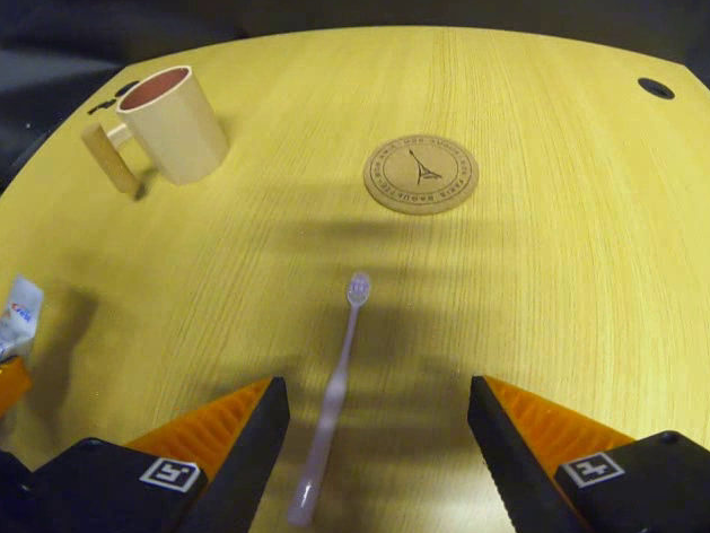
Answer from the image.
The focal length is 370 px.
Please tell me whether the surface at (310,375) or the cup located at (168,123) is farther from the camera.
The cup located at (168,123)
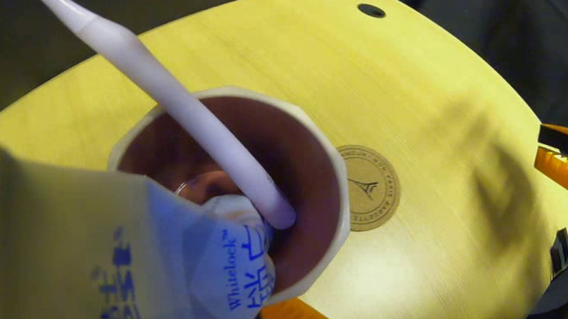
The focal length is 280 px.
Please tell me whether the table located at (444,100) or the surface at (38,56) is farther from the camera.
The table located at (444,100)
